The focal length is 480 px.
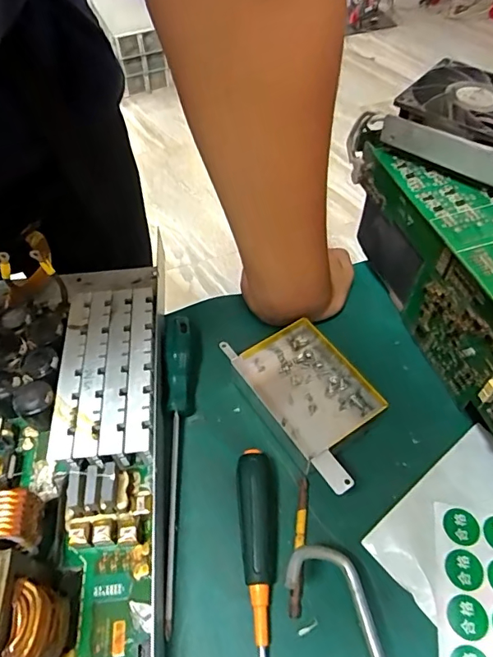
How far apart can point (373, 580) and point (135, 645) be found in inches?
6.11

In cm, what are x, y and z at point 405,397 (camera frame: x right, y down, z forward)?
(13.0, 5.7, 39.4)

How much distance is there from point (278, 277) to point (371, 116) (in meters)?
0.161

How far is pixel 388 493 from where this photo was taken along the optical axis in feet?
1.145

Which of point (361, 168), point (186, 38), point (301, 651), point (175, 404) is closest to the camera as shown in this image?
point (186, 38)

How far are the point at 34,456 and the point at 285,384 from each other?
20.2cm

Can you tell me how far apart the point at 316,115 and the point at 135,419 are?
9.25 inches

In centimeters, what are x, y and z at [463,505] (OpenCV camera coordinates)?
(15.2, 12.4, 33.8)

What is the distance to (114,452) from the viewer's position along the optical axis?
1.113ft

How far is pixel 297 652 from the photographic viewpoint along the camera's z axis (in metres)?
0.297

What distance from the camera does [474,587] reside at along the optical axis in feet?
1.018

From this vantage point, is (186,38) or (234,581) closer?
(186,38)

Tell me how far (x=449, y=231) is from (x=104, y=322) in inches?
10.86

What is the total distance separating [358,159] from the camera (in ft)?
1.400

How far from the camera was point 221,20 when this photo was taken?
0.216 metres

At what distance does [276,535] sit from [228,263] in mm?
1214

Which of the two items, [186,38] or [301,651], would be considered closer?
[186,38]

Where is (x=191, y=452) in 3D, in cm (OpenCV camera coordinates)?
(-4.3, 9.6, 37.2)

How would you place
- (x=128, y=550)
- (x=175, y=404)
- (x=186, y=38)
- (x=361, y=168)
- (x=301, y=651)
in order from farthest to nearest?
(x=361, y=168)
(x=175, y=404)
(x=128, y=550)
(x=301, y=651)
(x=186, y=38)

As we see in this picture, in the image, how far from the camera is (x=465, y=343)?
0.350m

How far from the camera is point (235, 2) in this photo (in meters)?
0.210

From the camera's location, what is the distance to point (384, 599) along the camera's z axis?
0.311 meters

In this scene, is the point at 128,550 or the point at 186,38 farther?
the point at 128,550
